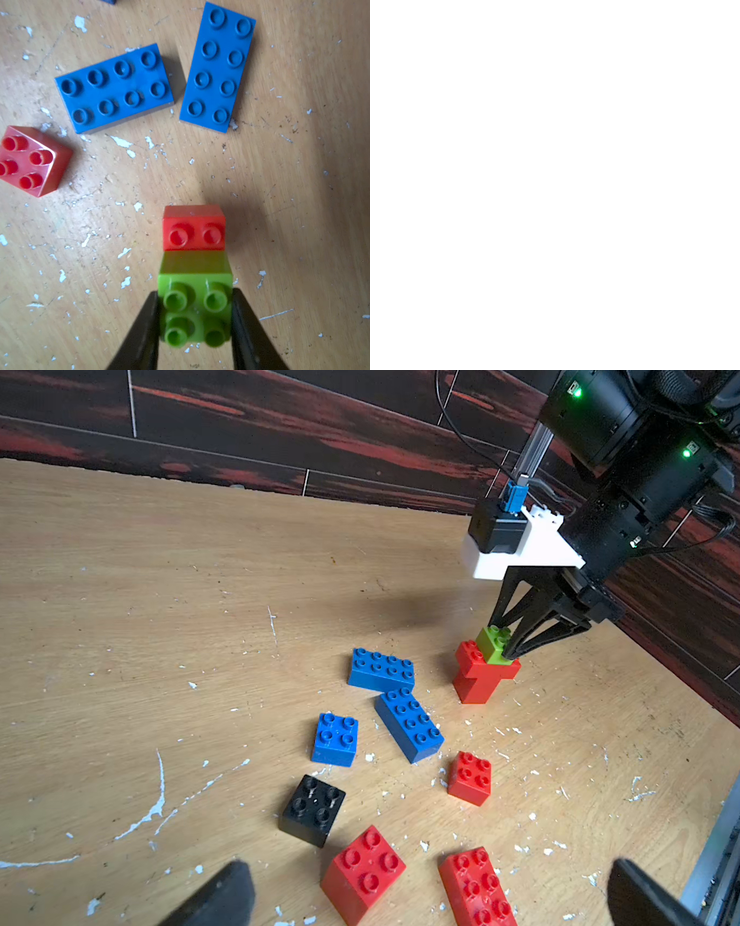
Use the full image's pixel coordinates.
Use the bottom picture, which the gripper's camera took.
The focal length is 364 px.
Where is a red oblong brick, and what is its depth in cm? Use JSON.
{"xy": [482, 909], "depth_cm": 23.3}
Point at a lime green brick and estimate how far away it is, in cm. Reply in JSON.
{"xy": [492, 640], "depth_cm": 34.9}
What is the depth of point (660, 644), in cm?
71.0
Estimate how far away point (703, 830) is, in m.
0.403
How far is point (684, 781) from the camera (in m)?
0.454
